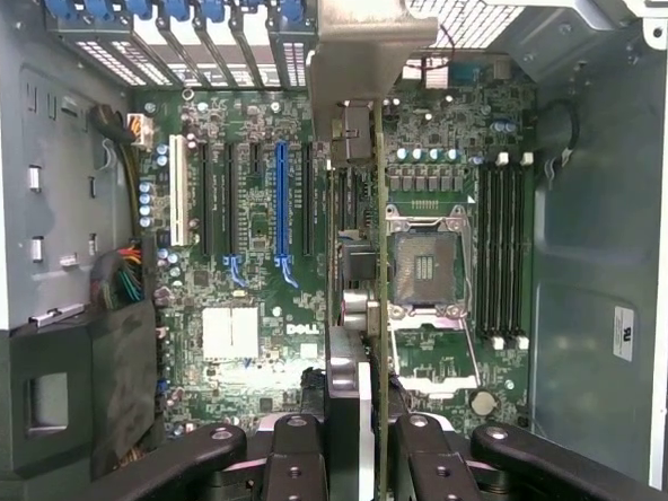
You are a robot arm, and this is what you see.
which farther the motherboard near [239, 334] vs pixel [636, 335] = The motherboard near [239, 334].
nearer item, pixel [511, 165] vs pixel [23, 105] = Pixel [23, 105].
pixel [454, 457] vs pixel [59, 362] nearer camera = Pixel [454, 457].
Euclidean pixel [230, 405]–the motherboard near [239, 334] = 6.2 cm.
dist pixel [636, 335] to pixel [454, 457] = 21.1 cm.
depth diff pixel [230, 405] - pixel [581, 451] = 6.8 cm.
